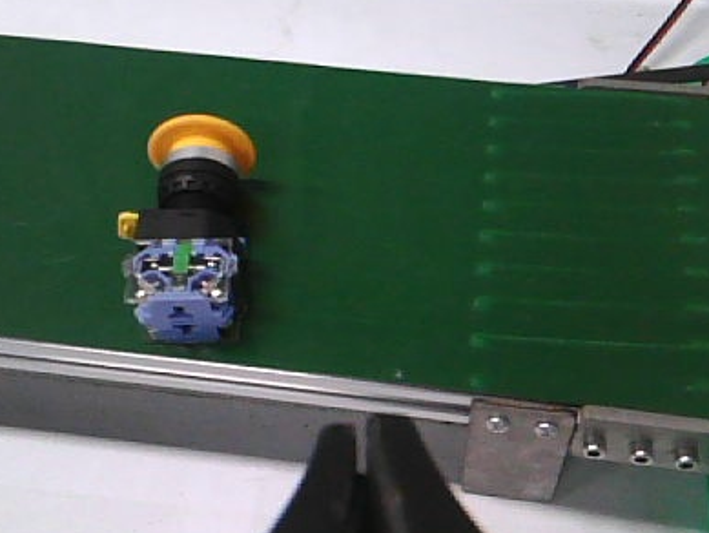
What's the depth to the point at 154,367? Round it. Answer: ~30 cm
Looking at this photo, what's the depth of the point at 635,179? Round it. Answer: ~34 cm
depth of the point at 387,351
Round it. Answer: ~30 cm
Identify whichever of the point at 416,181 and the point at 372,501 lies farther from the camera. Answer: the point at 416,181
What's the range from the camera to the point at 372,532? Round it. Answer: ~9 cm
